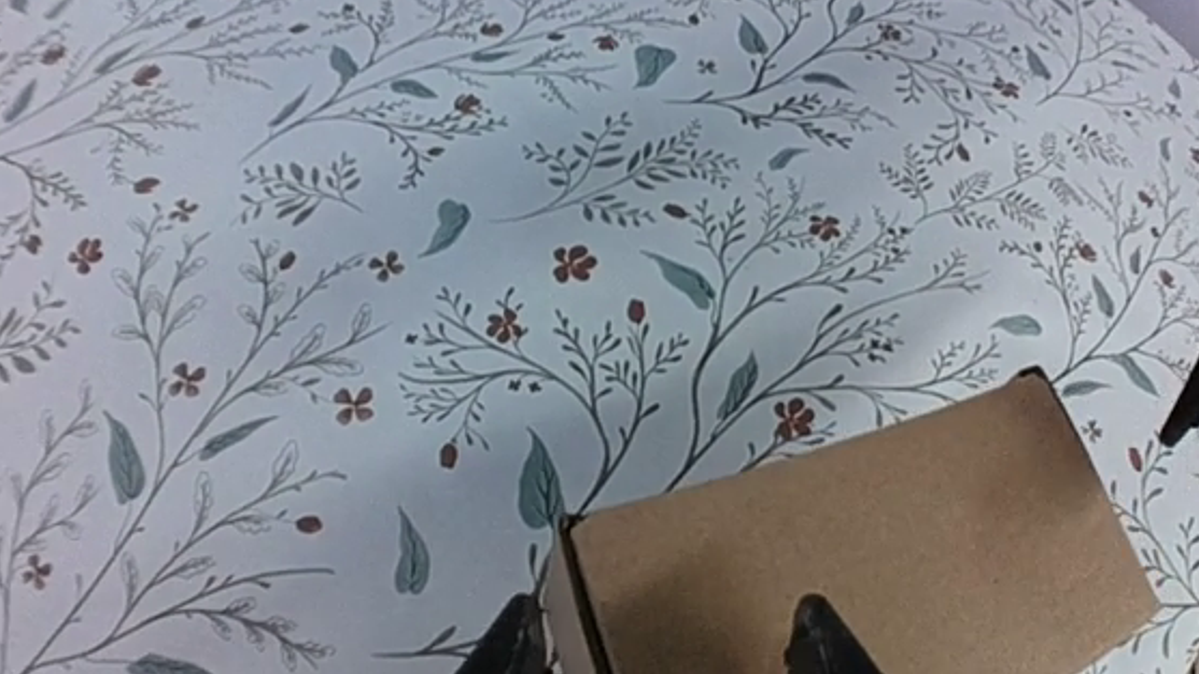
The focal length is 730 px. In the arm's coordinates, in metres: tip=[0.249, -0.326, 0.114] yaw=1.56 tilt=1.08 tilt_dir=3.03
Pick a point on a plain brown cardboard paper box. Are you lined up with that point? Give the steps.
Plain brown cardboard paper box: pixel (958, 532)
Where the gripper would land if lowered vertically: (654, 642)
Error right in the image ≈ 0.056 m
Error up in the image ≈ 0.019 m
Image right, in the arm's axes = (cos(yaw), sin(yaw)) = (cos(1.56), sin(1.56)) = (0.011, 1.000)
Image up, in the arm's axes = (-sin(yaw), cos(yaw)) = (-1.000, 0.011)
Move = error right * image right + error up * image up = 0.056 * (0.011, 1.000) + 0.019 * (-1.000, 0.011) = (-0.018, 0.056) m
Target = tip + move = (0.249, -0.326) + (-0.018, 0.056) = (0.231, -0.270) m
Distance to move = sqrt((-0.018)^2 + 0.056^2) = 0.059 m
Lined up (within 0.02 m)? 0.059 >= 0.02, so no
